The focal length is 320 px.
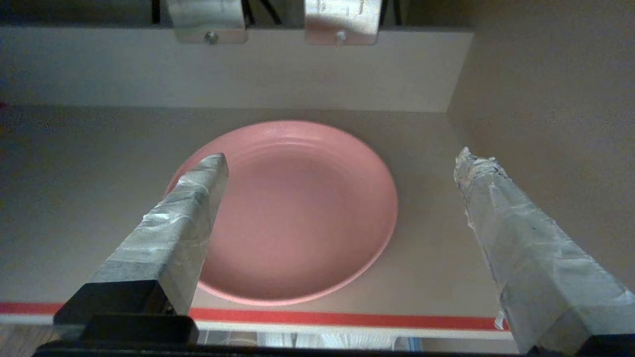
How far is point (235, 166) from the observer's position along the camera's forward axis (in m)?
0.337

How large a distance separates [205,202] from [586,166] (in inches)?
8.14

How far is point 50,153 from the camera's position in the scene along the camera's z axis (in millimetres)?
364

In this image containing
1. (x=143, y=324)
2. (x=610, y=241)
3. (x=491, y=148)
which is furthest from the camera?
(x=491, y=148)

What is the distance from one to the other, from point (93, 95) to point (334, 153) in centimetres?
32.3

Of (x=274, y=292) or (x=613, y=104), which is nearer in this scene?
(x=613, y=104)

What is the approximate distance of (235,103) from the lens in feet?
1.329

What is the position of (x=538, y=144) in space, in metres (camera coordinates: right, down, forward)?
(0.158, -0.026, 0.228)

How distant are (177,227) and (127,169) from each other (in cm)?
31.7

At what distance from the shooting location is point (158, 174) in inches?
13.57

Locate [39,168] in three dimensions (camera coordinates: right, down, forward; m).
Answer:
(-0.313, -0.014, 0.351)

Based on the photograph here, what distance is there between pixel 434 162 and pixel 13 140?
0.499 metres

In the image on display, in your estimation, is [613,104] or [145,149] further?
[145,149]

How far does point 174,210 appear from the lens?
9.2 cm

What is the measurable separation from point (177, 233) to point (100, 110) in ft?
1.388

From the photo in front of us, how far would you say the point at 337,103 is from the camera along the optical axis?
40.4 centimetres

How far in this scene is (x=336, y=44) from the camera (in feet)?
1.139

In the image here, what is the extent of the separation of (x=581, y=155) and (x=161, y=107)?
43.0 cm

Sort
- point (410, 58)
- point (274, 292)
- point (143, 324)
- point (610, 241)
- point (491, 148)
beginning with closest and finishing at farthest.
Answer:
point (143, 324) → point (610, 241) → point (274, 292) → point (491, 148) → point (410, 58)

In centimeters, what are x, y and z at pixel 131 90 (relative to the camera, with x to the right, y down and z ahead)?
(-23.6, -11.4, 39.6)

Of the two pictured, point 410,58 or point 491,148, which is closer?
point 491,148

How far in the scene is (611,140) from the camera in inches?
6.64

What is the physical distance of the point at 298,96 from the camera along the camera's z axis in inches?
15.63
